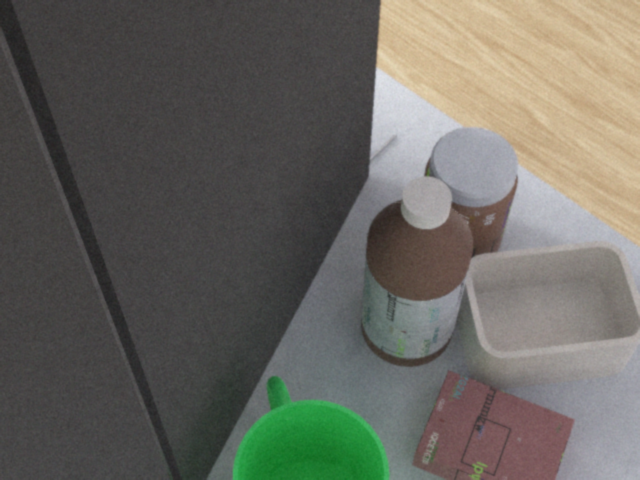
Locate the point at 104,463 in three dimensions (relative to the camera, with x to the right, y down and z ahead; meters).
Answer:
(-0.118, 0.123, 0.573)

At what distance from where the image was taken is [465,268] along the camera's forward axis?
0.667 meters

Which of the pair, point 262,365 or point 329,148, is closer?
point 329,148

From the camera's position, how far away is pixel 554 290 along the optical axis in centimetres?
79.2

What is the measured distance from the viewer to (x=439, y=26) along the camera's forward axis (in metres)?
2.013

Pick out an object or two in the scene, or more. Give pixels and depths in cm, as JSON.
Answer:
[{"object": "box", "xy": [490, 435], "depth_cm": 70.8}, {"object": "mug", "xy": [309, 442], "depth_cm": 69.0}]

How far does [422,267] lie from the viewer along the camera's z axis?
65.3 centimetres

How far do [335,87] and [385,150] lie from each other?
21.7 centimetres

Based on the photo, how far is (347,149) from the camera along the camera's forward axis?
0.744 m

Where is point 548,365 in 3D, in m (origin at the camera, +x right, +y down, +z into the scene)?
(0.159, 0.087, 0.726)

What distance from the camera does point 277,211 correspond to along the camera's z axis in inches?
24.97

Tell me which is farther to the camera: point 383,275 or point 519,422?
point 519,422

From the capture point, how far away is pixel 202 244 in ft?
1.731

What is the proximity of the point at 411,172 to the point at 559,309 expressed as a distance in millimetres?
165

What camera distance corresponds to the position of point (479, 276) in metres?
0.767

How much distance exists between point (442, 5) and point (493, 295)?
1.353 metres

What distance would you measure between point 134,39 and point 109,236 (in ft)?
0.278

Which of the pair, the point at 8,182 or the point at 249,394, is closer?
the point at 8,182
